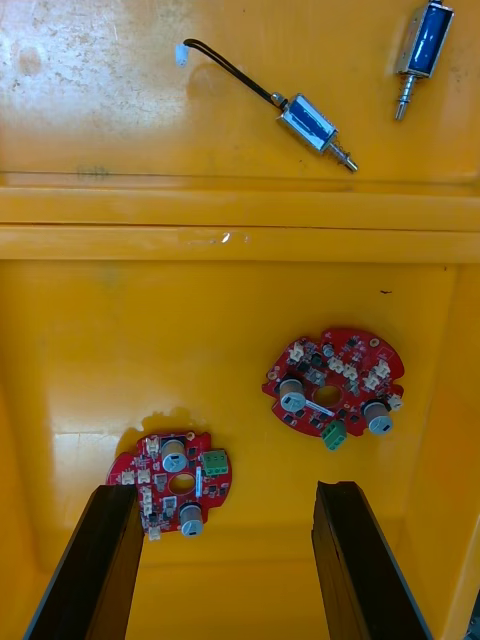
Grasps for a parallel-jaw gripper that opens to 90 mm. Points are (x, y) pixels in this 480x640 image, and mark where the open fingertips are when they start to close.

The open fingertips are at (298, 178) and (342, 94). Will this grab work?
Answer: Yes

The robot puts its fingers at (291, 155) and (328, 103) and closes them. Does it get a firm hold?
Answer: Yes

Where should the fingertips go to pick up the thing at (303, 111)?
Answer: [[293, 163], [336, 104]]

